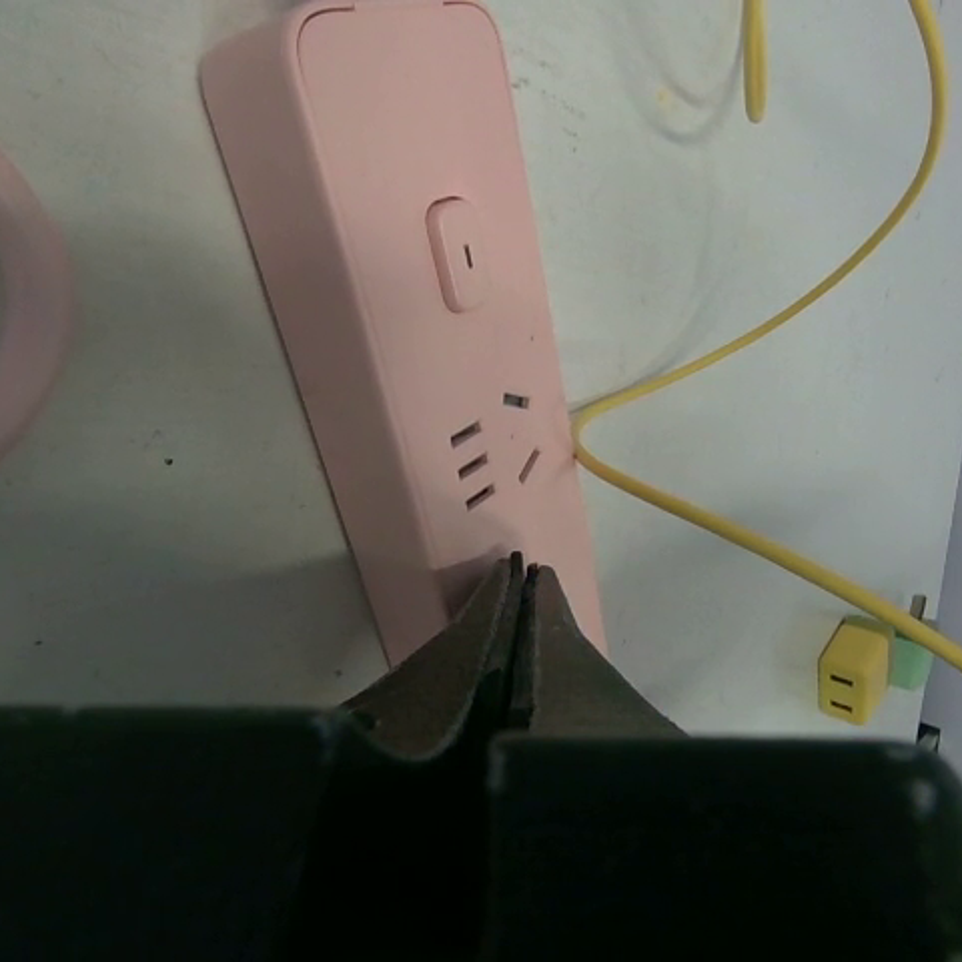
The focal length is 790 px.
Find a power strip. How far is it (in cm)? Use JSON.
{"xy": [421, 301], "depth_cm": 12.2}
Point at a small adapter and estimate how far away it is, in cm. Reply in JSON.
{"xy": [854, 672], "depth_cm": 40.4}
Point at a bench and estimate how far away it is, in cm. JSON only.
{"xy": [161, 504], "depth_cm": 12.4}
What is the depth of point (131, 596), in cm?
12.2
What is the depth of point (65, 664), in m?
0.116
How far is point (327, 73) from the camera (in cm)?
10.4
